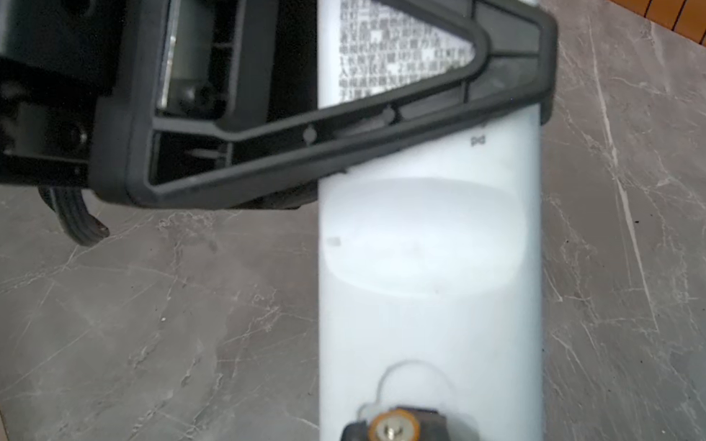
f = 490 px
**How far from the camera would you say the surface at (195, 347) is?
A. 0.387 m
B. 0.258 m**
A. 0.387 m

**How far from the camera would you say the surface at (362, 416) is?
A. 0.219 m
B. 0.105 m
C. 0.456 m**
B. 0.105 m

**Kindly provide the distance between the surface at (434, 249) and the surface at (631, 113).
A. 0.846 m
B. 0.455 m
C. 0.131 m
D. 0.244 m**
B. 0.455 m

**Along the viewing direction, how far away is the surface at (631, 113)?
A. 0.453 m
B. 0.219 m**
A. 0.453 m

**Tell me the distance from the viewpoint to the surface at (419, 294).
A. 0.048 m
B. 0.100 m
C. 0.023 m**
B. 0.100 m

